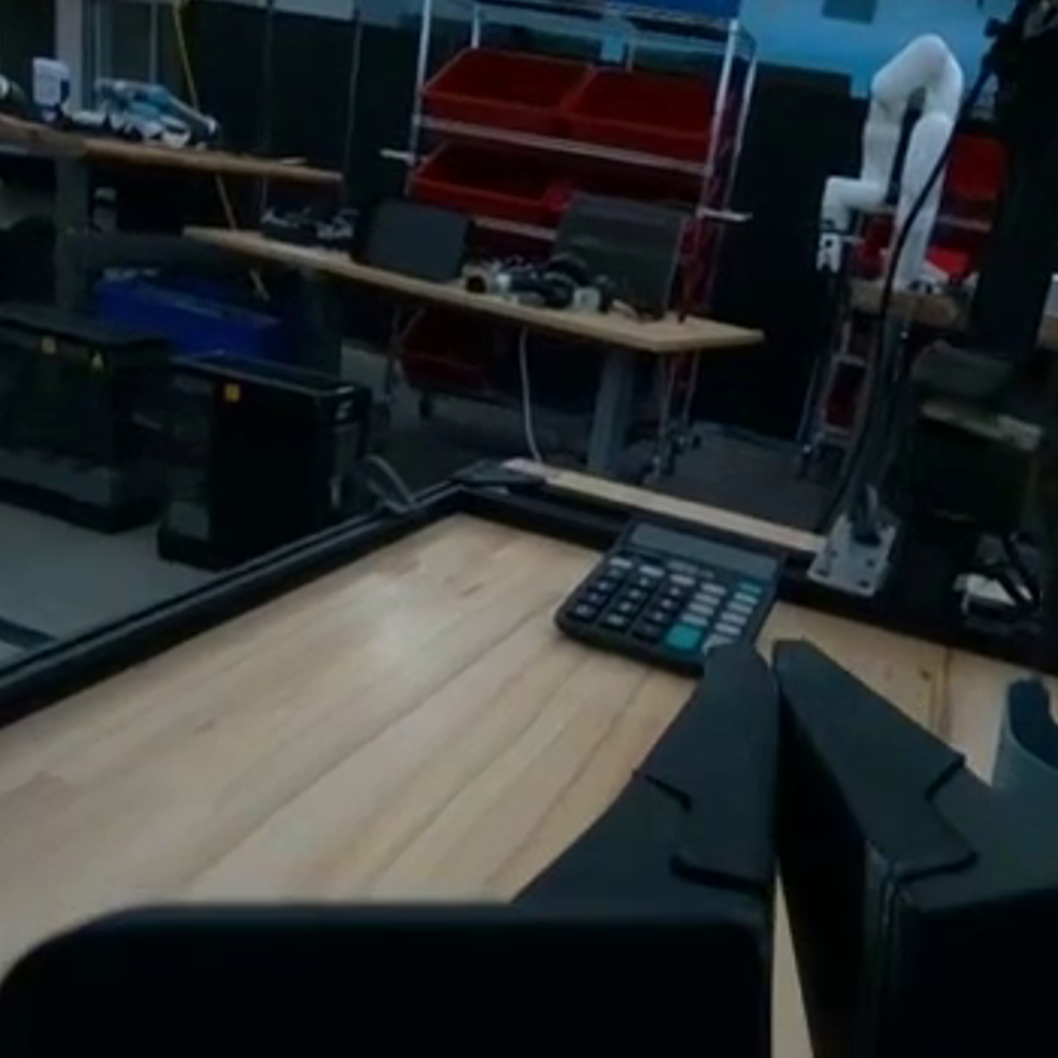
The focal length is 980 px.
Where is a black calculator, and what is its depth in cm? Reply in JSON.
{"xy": [672, 600], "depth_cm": 62.6}
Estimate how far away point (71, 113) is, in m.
3.35
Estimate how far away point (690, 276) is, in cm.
336.9
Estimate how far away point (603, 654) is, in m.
0.59
